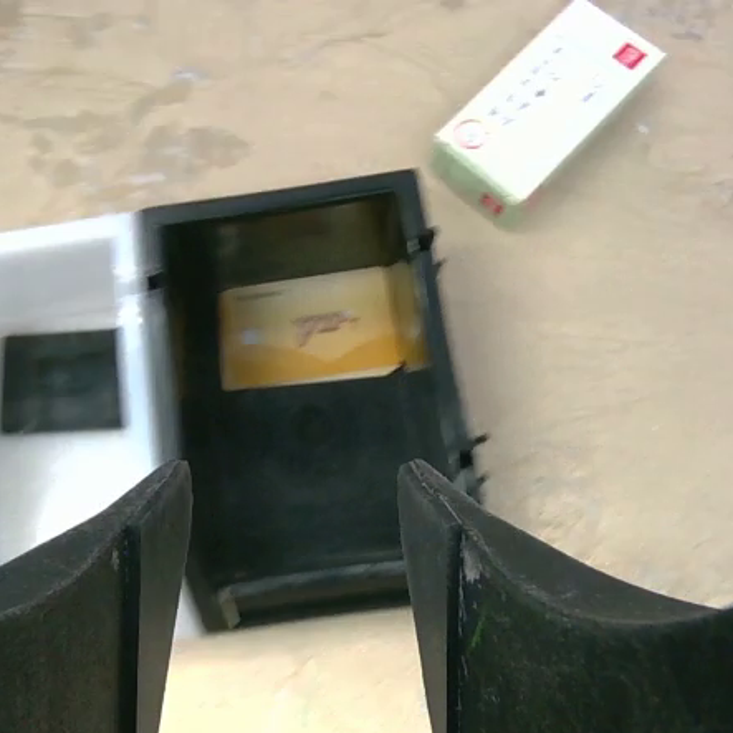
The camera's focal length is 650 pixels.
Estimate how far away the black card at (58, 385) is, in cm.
34.8
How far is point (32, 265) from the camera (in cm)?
28.5
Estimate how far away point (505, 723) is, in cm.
7.4
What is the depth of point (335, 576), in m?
0.28
